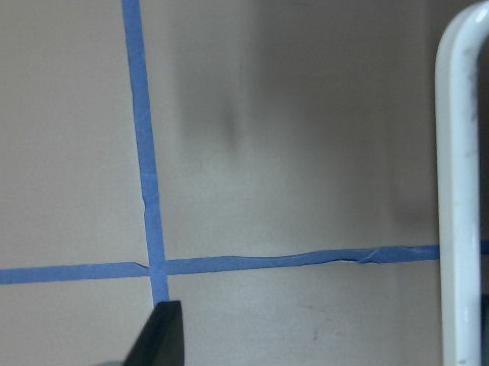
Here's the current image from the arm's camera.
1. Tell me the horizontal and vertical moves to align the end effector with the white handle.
38 millimeters to the right, then 80 millimeters up.
